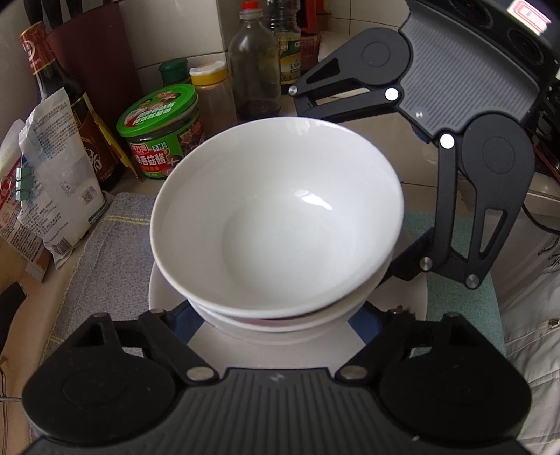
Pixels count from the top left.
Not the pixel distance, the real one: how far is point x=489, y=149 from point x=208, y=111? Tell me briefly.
Straight line: 30.2 centimetres.
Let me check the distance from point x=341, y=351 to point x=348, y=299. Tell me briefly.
Best guess: 8.8 centimetres.
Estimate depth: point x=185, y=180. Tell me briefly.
Roughly 12.2 centimetres from the viewpoint.
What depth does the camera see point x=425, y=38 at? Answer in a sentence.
It's about 9.3 centimetres away.
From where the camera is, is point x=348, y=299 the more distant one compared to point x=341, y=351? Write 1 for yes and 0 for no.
0
